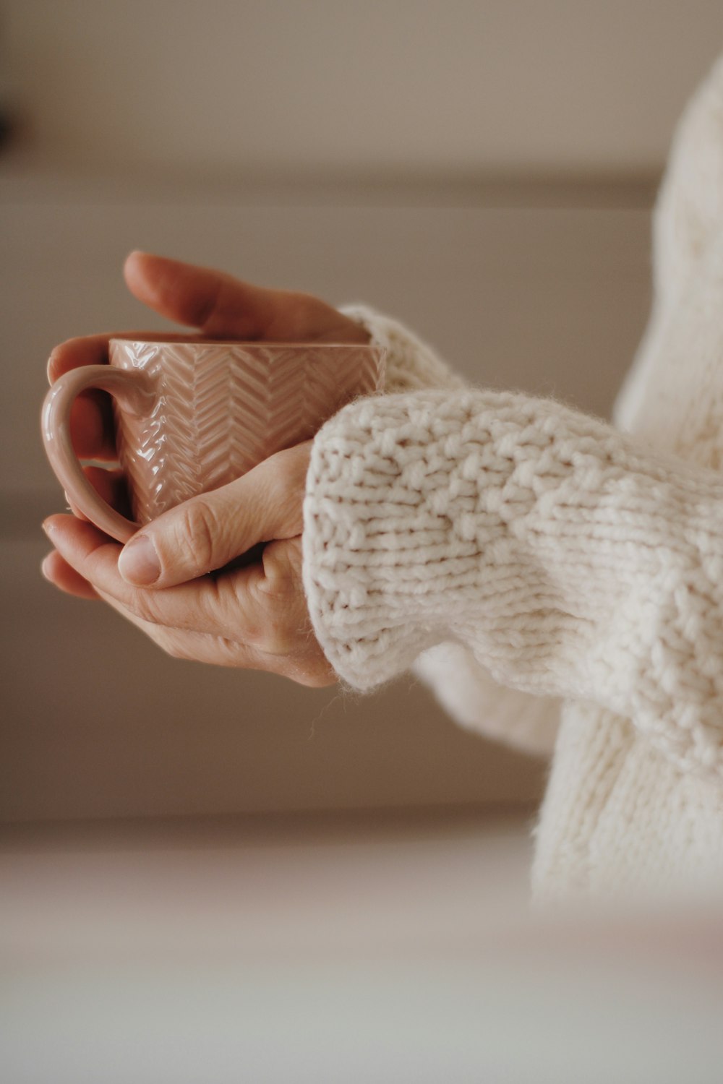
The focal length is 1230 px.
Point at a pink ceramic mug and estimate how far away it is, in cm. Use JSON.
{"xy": [202, 415], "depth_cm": 41.4}
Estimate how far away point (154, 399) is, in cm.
41.9
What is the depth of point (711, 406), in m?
0.530
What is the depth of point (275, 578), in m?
0.436
